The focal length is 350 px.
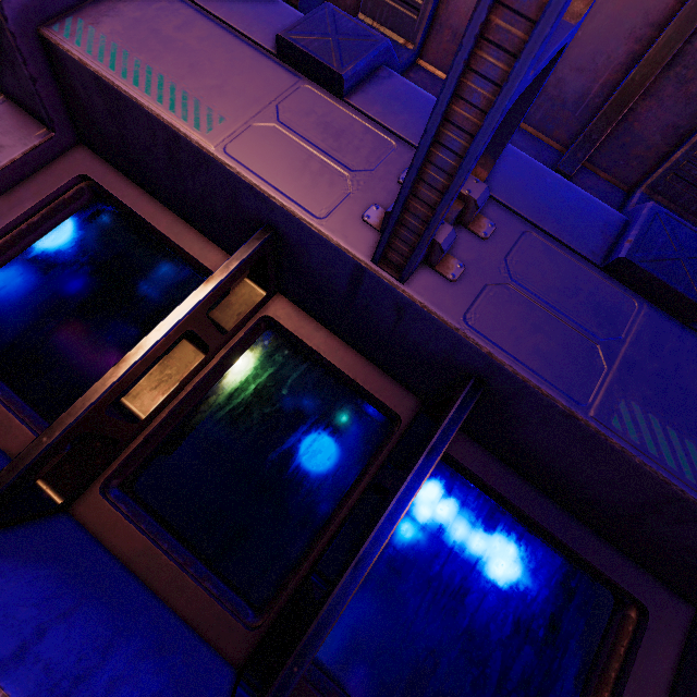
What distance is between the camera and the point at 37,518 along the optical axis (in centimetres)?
140

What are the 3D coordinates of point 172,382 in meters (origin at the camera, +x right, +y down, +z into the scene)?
(-0.84, 0.16, 1.66)

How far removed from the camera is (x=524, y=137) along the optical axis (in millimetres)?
1957

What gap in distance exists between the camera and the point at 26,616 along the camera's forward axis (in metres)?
1.10

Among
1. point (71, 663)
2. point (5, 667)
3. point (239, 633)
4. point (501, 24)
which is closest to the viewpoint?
point (501, 24)

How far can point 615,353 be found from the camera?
4.63ft

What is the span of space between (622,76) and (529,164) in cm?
61

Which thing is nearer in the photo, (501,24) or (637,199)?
(501,24)

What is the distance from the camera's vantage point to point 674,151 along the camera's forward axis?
1.71m

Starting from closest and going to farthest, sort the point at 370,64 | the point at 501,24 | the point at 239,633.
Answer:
the point at 501,24 → the point at 239,633 → the point at 370,64

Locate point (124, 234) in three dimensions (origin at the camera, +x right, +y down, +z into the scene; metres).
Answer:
(-1.38, -0.70, 2.16)

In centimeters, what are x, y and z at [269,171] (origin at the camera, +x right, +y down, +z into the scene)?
(-35, -78, 153)

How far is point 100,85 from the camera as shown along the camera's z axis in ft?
5.45

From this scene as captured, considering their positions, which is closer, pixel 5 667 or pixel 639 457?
pixel 5 667

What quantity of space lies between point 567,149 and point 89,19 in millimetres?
2557

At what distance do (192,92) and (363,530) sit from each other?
216 centimetres

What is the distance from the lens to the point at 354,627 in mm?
1638

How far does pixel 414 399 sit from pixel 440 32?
2.03 meters

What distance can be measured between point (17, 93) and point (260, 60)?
140cm

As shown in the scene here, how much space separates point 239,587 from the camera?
1645 millimetres

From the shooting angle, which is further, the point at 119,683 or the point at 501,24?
the point at 119,683

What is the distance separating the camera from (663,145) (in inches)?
68.0

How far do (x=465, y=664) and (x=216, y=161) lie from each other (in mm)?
2577
